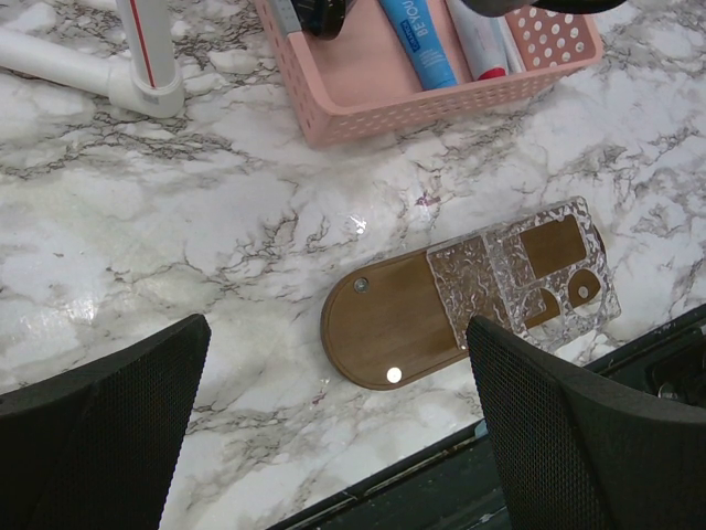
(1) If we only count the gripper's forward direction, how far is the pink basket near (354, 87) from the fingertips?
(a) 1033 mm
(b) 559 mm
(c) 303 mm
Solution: (c) 303 mm
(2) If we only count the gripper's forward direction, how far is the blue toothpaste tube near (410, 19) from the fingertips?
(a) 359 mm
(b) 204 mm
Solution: (a) 359 mm
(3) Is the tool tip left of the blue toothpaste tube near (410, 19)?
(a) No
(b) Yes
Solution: (b) Yes
